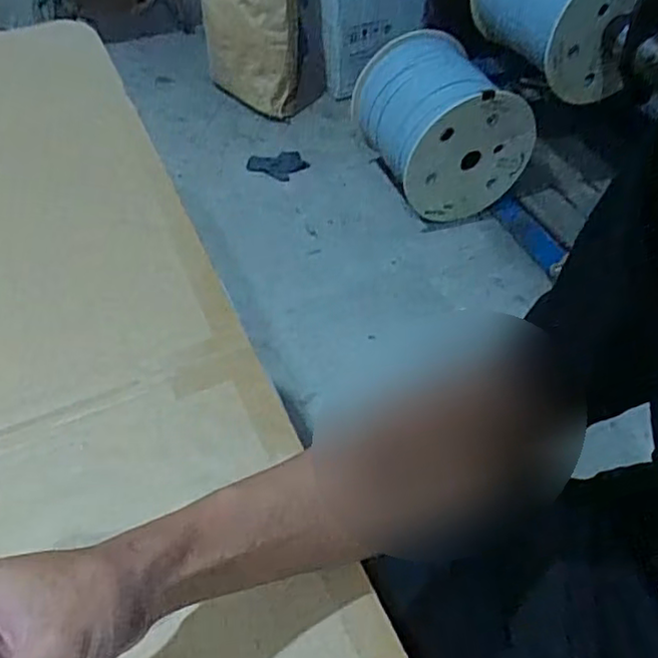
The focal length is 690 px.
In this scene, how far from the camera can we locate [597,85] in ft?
5.28

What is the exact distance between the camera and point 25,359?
54.4 cm

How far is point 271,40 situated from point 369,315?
2.891 feet

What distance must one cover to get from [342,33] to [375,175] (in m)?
0.52

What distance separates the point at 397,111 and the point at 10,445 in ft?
4.51

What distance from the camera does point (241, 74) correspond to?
1.99 m

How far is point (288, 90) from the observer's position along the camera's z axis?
2.10m

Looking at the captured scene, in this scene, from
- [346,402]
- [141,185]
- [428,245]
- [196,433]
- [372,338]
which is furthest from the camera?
[428,245]

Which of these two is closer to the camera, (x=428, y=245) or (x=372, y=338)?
(x=372, y=338)

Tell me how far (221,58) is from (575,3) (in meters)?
0.99

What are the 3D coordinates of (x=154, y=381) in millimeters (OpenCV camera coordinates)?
(-133, 40, 525)

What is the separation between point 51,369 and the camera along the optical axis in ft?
1.77

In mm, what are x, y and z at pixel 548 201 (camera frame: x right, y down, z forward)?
(549, -321, 1720)

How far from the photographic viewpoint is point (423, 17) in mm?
2076

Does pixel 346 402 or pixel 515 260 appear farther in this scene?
pixel 515 260

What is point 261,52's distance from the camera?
1.93 metres

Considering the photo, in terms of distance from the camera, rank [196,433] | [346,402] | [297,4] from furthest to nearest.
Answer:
[297,4], [346,402], [196,433]

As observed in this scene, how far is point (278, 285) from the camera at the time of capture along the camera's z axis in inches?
63.32

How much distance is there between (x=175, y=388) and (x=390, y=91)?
53.87 inches

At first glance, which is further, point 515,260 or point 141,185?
point 515,260

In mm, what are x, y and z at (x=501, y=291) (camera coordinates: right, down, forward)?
(392, -86, 1564)

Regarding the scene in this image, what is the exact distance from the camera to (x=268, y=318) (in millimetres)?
1529

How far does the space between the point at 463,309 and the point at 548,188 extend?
452mm
